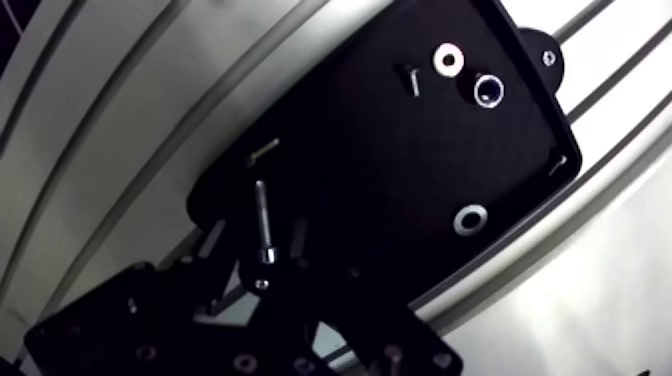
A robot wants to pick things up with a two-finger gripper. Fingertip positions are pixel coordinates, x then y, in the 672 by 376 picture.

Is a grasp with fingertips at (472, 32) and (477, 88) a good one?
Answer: No

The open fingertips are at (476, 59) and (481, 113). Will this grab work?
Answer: Yes

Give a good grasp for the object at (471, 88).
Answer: [[463, 121], [495, 55]]

